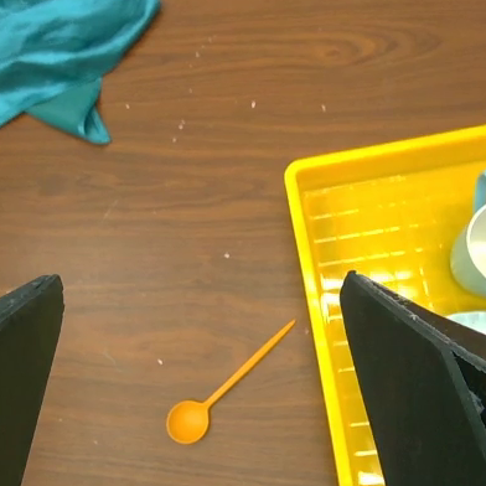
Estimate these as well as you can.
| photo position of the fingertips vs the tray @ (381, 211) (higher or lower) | lower |
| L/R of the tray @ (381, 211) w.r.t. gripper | right |
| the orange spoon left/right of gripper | left |
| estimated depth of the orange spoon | 51.6 centimeters |
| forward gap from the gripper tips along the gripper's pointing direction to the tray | 27.3 centimeters |
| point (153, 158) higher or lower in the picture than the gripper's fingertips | higher |
